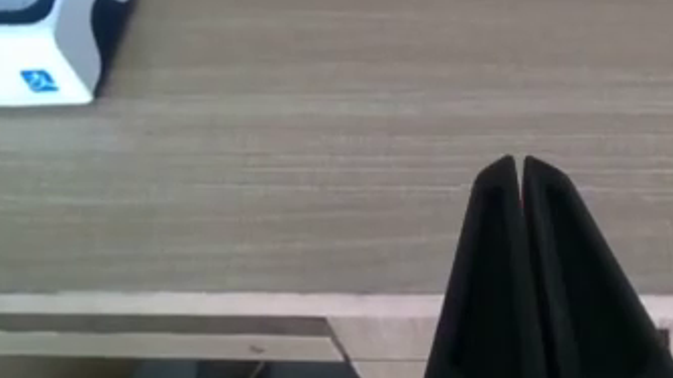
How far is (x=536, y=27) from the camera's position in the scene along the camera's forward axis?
0.441 metres

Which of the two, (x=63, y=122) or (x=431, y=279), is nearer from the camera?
(x=431, y=279)

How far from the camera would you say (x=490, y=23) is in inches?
17.73

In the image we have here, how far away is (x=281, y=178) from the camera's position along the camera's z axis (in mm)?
403

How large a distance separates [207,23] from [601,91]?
0.905ft

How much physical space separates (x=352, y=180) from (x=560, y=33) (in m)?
0.178

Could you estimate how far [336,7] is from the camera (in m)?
0.483

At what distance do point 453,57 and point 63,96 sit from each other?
0.812 feet

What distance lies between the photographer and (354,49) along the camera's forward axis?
0.454m

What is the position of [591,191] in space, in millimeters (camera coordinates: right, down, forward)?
(148, 1, 367)

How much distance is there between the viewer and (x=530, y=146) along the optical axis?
38.9 cm

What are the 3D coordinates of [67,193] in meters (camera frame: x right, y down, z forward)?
(-0.154, 0.003, 0.422)

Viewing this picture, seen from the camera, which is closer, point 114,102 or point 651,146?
point 651,146

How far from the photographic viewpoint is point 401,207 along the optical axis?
379 mm

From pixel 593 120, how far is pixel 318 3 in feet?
0.705

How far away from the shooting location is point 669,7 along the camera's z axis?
432mm

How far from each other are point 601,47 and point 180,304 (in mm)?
306

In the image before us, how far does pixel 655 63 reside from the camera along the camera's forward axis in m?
0.406

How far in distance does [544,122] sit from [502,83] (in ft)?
0.133

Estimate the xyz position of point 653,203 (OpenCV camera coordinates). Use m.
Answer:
(0.181, 0.008, 0.354)

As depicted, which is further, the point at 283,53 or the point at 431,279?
the point at 283,53
